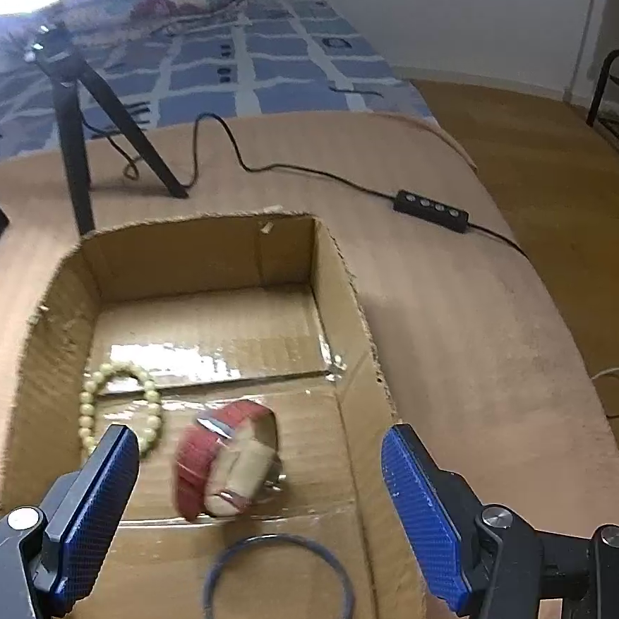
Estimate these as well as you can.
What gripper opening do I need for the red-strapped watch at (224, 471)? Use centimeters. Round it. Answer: 4 cm
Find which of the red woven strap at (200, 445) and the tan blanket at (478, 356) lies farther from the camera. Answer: the tan blanket
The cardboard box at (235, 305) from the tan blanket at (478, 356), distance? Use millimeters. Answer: 171 mm
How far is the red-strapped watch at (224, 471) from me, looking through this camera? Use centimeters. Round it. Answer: 17 cm
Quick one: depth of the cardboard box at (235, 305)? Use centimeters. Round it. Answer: 30 cm
